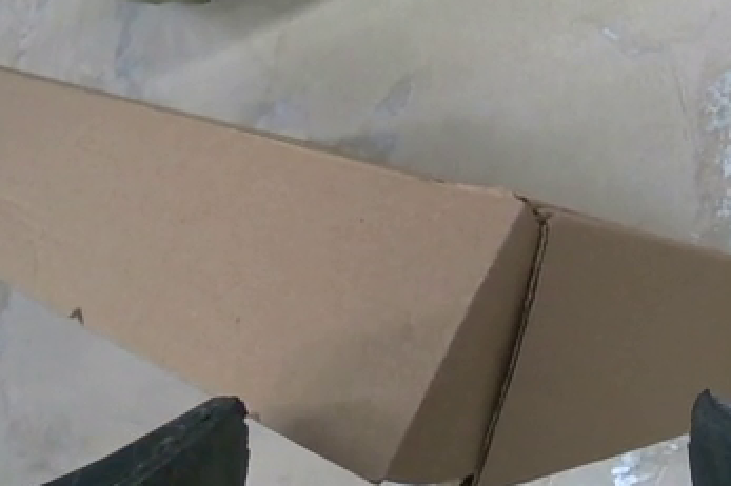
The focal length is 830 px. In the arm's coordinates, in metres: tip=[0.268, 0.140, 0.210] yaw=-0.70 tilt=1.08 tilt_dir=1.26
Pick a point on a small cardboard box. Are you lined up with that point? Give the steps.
Small cardboard box: at (477, 341)
Going straight down, the gripper lands at: (477, 412)
Offset right in the image ≈ 0.001 m
Offset up in the image ≈ 0.013 m
Image right, in the arm's axes = (cos(yaw), sin(yaw)) = (cos(-0.70), sin(-0.70)) = (0.765, -0.644)
Image up, in the arm's axes = (-sin(yaw), cos(yaw)) = (0.644, 0.765)
Move = offset right × image right + offset up × image up = 0.001 × (0.765, -0.644) + 0.013 × (0.644, 0.765) = (0.009, 0.009) m
Goal = tip + move = (0.268, 0.140) + (0.009, 0.009) = (0.277, 0.149) m
Distance to move = √(0.009² + 0.009²) = 0.013 m
Lined up (within 0.02 m)? 0.013 < 0.02, so yes
